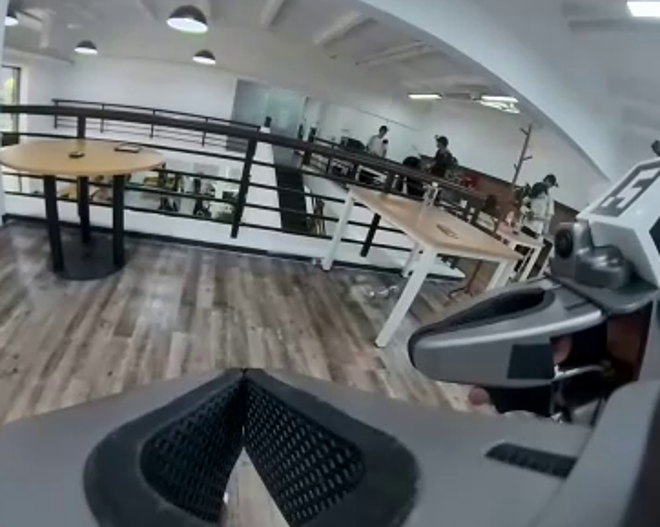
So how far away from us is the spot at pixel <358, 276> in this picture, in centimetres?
254.9 cm from the camera.
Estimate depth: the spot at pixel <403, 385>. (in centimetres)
Estimated at 155.4 cm.
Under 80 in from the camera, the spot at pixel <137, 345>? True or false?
true
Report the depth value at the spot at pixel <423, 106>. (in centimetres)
About 700.6 cm.
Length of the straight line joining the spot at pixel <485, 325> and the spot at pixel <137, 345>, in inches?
It's about 54.3 in.
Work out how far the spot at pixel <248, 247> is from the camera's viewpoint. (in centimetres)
Close to 218.6 cm.
